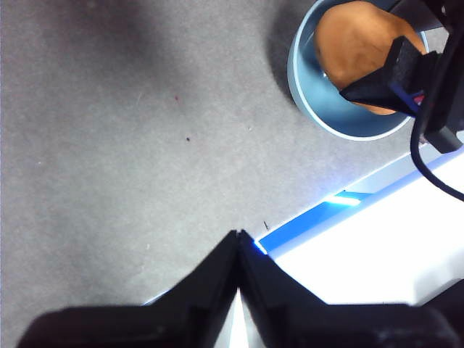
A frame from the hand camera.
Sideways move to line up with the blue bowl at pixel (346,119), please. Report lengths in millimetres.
Measured left/right from the fingertips, the blue bowl at pixel (346,119) sits 98mm right.
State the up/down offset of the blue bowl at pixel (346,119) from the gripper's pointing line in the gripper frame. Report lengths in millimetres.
For the arm to point straight at the blue bowl at pixel (346,119), its up/down shift in the gripper's own frame is 13mm up.
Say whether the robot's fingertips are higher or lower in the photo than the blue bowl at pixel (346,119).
In the photo, the robot's fingertips appear lower than the blue bowl at pixel (346,119).
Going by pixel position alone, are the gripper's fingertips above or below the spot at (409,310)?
In the picture, the gripper's fingertips are above the spot at (409,310).
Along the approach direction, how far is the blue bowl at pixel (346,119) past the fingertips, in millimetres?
In the pointing direction, the distance still to close between the jaws and the blue bowl at pixel (346,119) is 191mm.
